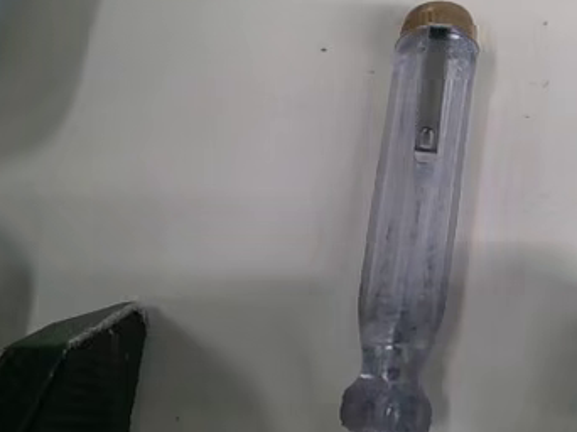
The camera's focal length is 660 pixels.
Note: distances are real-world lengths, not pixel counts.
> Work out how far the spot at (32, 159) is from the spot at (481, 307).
77 millimeters
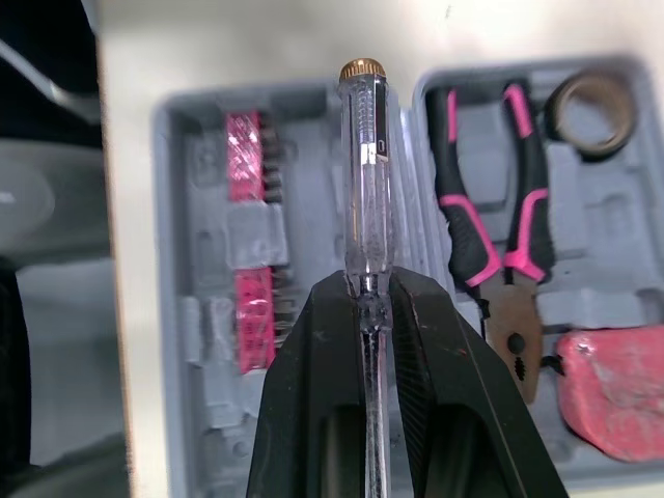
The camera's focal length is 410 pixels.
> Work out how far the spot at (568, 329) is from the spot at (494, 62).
147 millimeters
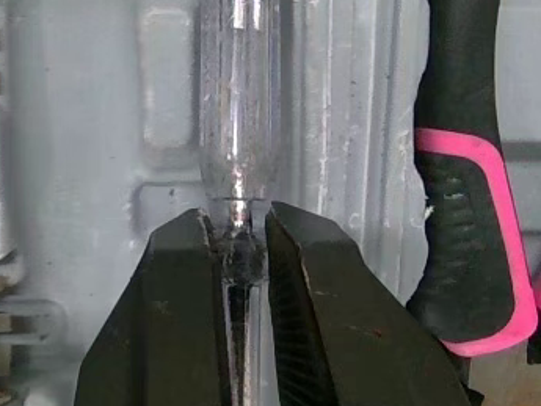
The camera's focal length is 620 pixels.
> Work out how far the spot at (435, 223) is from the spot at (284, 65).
40 millimeters
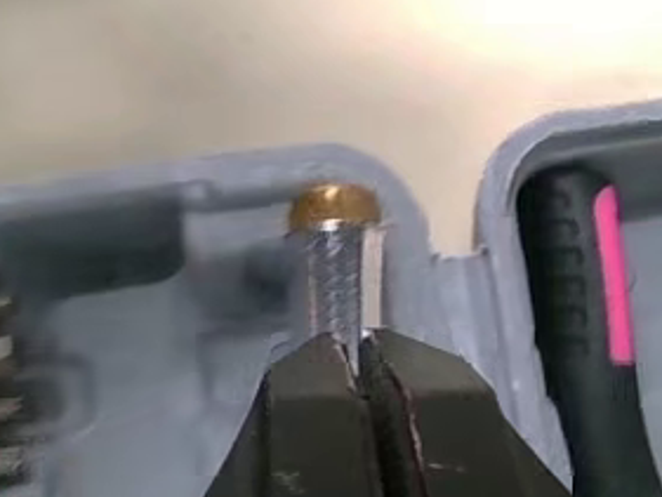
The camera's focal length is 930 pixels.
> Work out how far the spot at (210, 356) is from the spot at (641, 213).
71 millimeters
